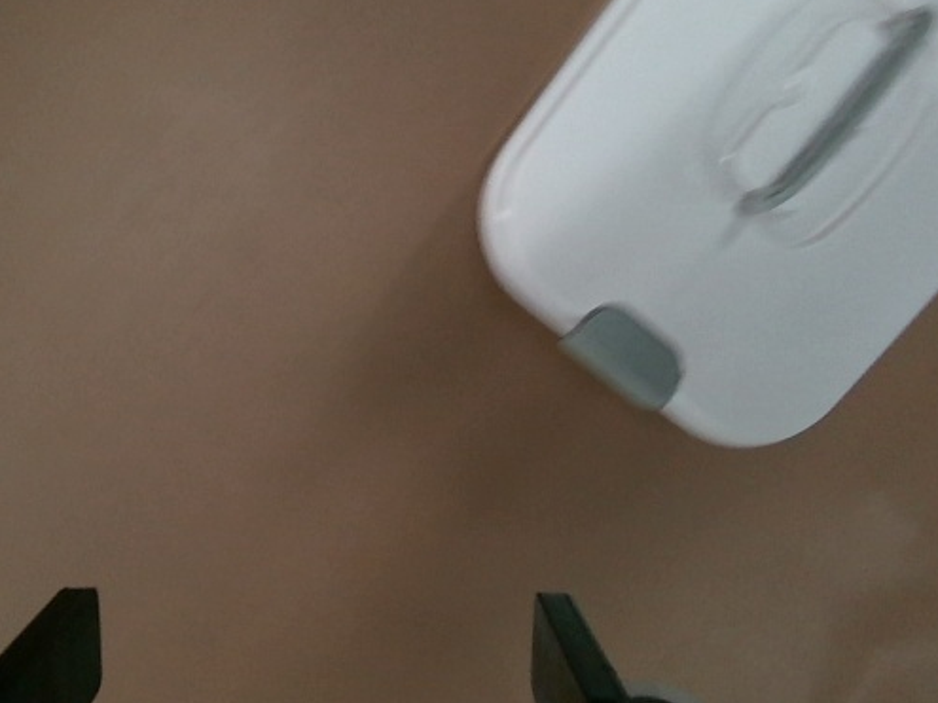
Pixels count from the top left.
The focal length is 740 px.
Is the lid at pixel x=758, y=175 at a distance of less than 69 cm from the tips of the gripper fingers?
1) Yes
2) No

1

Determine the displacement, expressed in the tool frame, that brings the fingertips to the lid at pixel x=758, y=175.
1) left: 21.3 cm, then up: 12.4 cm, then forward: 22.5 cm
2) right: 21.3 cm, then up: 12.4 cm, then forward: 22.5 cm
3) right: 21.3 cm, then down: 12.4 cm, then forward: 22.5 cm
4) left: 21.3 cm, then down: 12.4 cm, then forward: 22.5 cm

2

